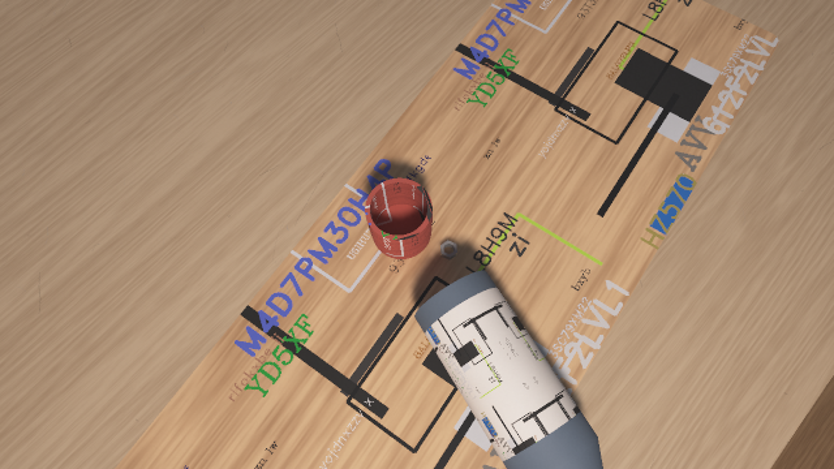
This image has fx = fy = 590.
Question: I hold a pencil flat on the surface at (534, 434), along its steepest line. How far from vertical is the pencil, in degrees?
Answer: 75

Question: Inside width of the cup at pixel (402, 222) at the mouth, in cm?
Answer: 4.3

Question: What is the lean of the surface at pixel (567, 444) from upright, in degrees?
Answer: 79

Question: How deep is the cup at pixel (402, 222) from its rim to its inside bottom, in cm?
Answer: 4.0

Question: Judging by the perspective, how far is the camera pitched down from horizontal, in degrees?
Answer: 69

